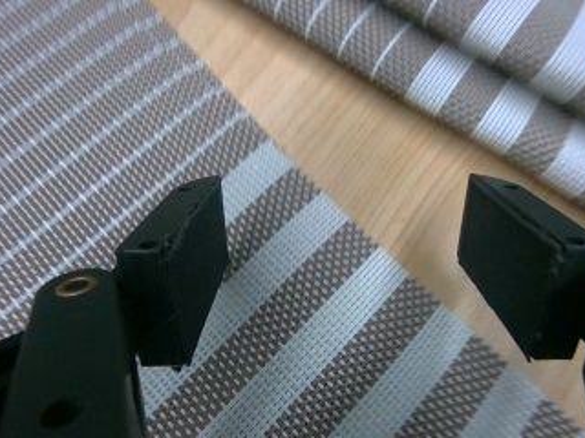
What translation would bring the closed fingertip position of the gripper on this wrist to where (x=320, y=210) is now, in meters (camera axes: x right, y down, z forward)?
(-0.004, 0.002, 0.016)

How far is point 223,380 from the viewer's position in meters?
0.109

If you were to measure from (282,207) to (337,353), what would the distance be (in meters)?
0.046

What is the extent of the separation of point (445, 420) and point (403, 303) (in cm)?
3.2

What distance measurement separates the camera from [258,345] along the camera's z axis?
0.364 feet

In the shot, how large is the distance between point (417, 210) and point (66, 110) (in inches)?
4.71

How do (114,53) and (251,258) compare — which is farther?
(114,53)

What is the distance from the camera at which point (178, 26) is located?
0.481 ft

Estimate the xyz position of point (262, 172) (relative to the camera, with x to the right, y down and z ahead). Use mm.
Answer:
(-9, -15, 128)

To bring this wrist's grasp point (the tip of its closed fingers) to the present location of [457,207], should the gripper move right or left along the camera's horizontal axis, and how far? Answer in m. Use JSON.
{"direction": "right", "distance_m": 0.039}

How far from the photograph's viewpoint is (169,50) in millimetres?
143

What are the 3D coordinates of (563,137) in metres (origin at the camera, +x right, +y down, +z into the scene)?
(0.078, -0.023, 0.108)

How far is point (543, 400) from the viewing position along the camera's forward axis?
0.104 meters

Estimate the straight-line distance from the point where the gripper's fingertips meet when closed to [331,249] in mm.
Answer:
18

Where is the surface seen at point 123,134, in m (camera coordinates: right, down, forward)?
(-0.055, -0.028, 0.133)

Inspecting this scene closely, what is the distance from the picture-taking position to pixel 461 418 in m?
0.103

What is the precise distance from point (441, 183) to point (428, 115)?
25 millimetres

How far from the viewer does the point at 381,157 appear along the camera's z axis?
0.419ft

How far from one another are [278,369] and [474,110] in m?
0.094

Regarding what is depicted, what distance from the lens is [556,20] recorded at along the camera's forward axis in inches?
4.27

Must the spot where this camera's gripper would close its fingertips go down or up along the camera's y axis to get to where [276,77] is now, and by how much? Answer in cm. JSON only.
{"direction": "up", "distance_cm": 4.5}

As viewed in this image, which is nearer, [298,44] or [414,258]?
[414,258]

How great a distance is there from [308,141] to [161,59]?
60 millimetres

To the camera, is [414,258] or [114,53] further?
[114,53]

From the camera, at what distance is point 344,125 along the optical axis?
0.432 ft
